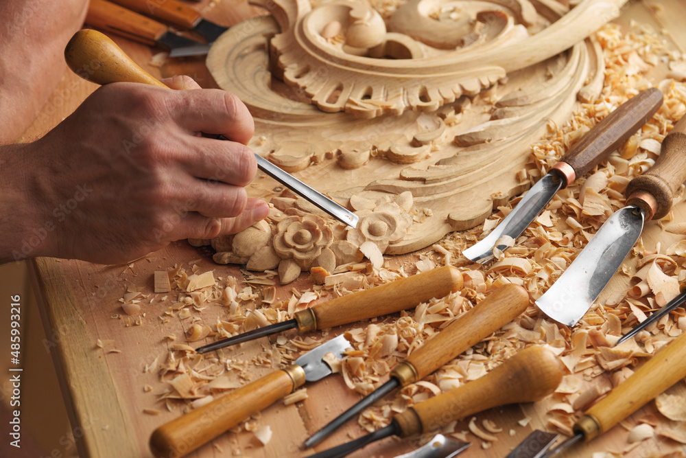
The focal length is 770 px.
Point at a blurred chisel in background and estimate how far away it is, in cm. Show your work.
Position in the image: (572, 169)
Endpoints: (470, 259), (658, 89)
Size in the image = sqrt((658 - 470)**2 + (259 - 89)**2) = 253 px
Actual size ~ 19.4 cm
Distance from the camera = focal length * actual size / size in the image = 770 * 19.4 / 253 = 59.0 cm
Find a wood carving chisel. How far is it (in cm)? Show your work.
Position in the image: (122, 68)
Endpoints: (71, 41), (357, 224)
Size in the image = sqrt((357 - 71)**2 + (224 - 41)**2) = 340 px
Actual size ~ 22.8 cm
Distance from the camera = focal length * actual size / size in the image = 770 * 22.8 / 340 = 51.6 cm
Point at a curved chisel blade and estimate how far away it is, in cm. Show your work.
Position in the image: (593, 267)
Endpoints: (552, 318), (640, 209)
Size in the image = sqrt((640 - 552)**2 + (318 - 209)**2) = 140 px
Actual size ~ 9.7 cm
Distance from the camera = focal length * actual size / size in the image = 770 * 9.7 / 140 = 53.3 cm
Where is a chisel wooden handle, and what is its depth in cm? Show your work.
Position in the image: (487, 391)
Endpoints: (399, 427), (561, 362)
Size in the image = sqrt((561 - 399)**2 + (427 - 362)**2) = 175 px
Actual size ~ 10.2 cm
Distance from the camera = focal length * actual size / size in the image = 770 * 10.2 / 175 = 44.9 cm
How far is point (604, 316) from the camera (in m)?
0.519
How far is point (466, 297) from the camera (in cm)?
52.7
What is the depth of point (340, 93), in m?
0.661
